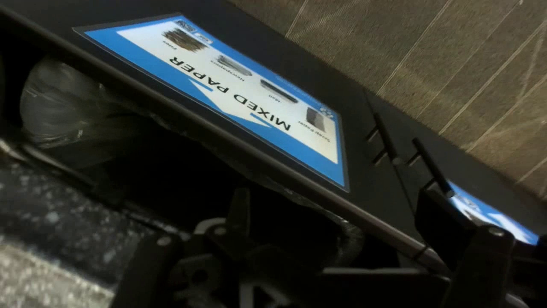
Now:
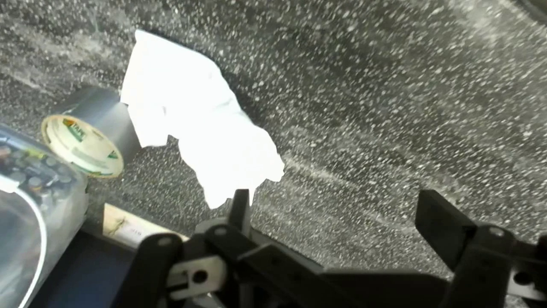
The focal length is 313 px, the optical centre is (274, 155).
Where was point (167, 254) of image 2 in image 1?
on the gripper
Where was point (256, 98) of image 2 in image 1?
out of view
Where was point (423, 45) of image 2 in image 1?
out of view
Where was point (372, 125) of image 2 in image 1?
out of view
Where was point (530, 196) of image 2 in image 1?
out of view
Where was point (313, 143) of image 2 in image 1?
out of view
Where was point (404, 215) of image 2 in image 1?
out of view
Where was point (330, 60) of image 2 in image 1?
out of view
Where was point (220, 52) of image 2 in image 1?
out of view
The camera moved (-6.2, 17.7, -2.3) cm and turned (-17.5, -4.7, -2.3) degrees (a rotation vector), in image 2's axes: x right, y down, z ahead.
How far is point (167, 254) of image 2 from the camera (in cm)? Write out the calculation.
Match in image 1: it moves with the camera, so can't triangulate
Depth ≈ 9.5 cm
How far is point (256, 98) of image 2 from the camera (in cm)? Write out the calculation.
Match in image 1: out of view, so can't triangulate
Depth ≈ 27.6 cm
